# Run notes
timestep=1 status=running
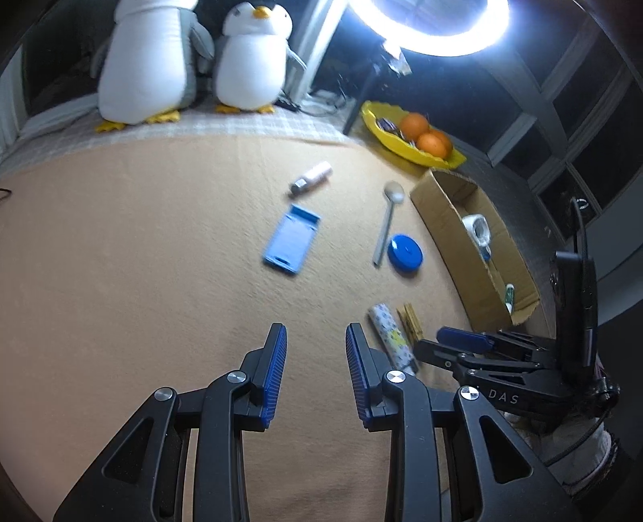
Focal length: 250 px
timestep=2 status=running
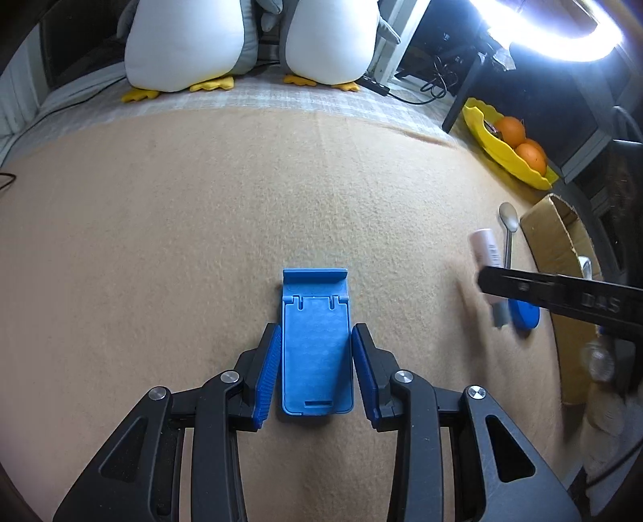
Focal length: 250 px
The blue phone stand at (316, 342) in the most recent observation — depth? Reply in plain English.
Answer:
Its depth is about 12.1 cm.
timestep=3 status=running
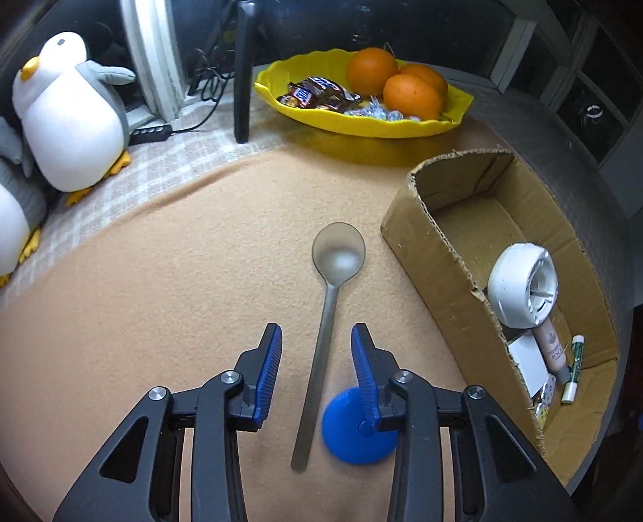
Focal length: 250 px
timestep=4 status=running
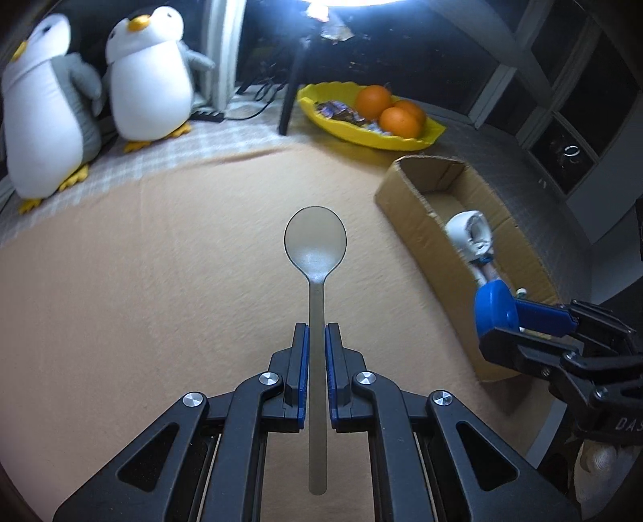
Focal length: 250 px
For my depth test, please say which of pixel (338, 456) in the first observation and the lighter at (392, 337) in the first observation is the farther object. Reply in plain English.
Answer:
It's the lighter at (392, 337) in the first observation.
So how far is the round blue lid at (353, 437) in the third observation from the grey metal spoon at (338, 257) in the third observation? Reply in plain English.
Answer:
Straight line: 11.3 cm.
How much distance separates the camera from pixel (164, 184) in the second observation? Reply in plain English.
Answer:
I'd estimate 15.0 cm.
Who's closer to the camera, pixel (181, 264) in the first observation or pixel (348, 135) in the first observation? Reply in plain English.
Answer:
It's pixel (181, 264) in the first observation.
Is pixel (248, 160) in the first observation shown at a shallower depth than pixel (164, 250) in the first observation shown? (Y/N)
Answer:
N
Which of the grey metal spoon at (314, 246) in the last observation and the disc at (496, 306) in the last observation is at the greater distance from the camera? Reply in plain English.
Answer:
The more distant is the grey metal spoon.
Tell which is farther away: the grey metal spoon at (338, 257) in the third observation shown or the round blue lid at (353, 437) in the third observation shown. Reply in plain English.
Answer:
My answer is the grey metal spoon.
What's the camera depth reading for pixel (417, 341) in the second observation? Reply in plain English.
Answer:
Around 14.3 cm.
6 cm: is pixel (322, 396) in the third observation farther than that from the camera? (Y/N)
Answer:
Y
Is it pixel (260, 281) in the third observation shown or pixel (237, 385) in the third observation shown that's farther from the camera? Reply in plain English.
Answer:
Pixel (260, 281) in the third observation shown is the more distant one.
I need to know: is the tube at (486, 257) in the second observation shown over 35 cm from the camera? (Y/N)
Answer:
N
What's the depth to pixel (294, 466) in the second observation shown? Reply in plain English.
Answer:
It's roughly 9.8 cm from the lens.
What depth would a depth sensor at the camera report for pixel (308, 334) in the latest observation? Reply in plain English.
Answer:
The depth is 11.1 cm.
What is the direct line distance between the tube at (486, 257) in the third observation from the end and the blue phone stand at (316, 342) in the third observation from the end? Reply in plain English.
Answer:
About 13.0 cm.
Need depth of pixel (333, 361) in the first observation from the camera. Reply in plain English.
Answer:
That's 20.5 cm.
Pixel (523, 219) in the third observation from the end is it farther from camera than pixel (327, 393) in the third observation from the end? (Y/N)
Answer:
Y
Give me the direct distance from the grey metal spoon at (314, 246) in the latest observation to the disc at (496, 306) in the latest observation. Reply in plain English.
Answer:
Best guess: 10.7 cm.
